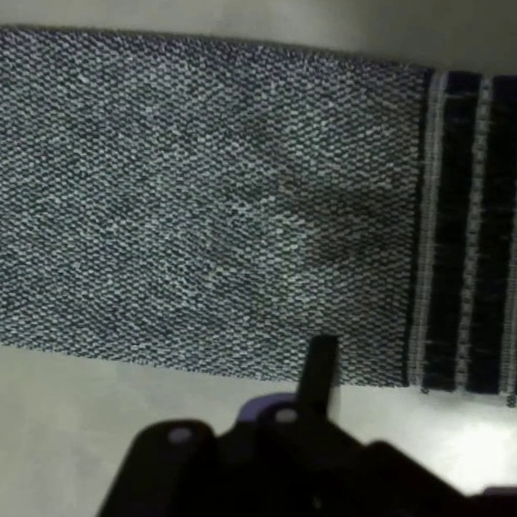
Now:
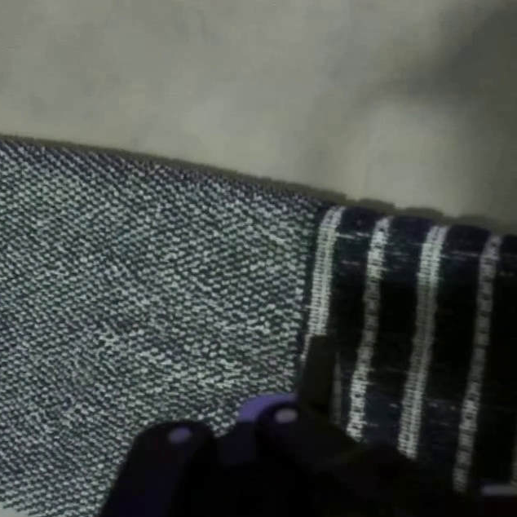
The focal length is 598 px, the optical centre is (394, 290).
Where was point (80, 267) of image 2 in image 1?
[198, 146]
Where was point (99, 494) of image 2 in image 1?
[250, 340]
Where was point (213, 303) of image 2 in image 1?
[337, 167]
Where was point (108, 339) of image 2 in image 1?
[240, 208]
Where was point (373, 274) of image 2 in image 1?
[481, 128]
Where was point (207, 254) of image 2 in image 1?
[325, 124]
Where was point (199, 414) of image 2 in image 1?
[334, 263]
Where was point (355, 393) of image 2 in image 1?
[470, 231]
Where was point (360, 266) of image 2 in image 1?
[469, 122]
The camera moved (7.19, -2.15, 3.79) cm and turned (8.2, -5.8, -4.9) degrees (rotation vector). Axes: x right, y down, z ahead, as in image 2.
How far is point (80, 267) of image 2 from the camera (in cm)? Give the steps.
In image 1: (198, 146)
Lens distortion: small
Without the rotation = (198, 146) rotated by (-8.2, 5.8, 4.9) degrees = (276, 224)
Shift in x = 276 − 80 = 196 px
Pixels from centre = 276 − 394 = -118 px
Depth = (focal length × move right − pixels from centre × move ahead) ÷ shift = (598 × 7.19 − (-118) × 3.79) ÷ 196 = (4299.62 − (-447.22)) ÷ 196 = 4746.84 ÷ 196 = 24.2 cm
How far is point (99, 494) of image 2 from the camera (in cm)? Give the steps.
In image 1: (250, 340)
Lens distortion: small
Without the rotation = (250, 340) rotated by (-8.2, 5.8, 4.9) degrees = (303, 416)
Shift in x = 303 − 99 = 204 px
Pixels from centre = 303 − 394 = -91 px
Depth = (focal length × move right − pixels from centre × move ahead) ÷ shift = (598 × 7.19 − (-91) × 3.79) ÷ 204 = (4299.62 − (-344.89)) ÷ 204 = 4644.51 ÷ 204 = 22.8 cm
